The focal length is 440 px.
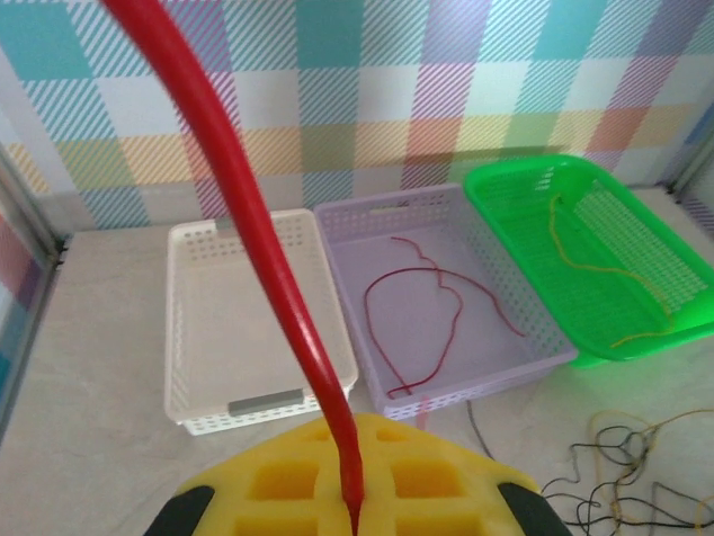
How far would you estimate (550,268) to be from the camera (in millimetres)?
721

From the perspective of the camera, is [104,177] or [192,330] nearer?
[192,330]

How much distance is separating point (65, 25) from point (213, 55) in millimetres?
166

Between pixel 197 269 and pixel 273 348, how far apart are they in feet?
0.600

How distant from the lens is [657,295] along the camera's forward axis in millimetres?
671

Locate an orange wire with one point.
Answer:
(600, 268)

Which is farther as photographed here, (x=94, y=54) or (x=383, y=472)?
(x=94, y=54)

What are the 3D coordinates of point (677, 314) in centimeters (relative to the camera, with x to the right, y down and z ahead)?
(46.7, 6.8, 64.4)

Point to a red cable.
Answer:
[250, 239]

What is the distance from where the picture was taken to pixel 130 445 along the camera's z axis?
0.506 metres

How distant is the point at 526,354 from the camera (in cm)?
61.4

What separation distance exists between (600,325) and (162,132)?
70.0 centimetres

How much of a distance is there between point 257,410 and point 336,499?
17.21 inches

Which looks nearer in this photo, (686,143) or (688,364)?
(688,364)

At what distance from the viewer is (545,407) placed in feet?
1.868

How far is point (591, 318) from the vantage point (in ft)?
2.171

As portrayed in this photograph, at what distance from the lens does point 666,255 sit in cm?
65.8

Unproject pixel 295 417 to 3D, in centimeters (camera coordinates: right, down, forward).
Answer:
(-7.5, 18.3, 53.9)

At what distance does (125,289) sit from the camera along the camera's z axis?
2.135ft
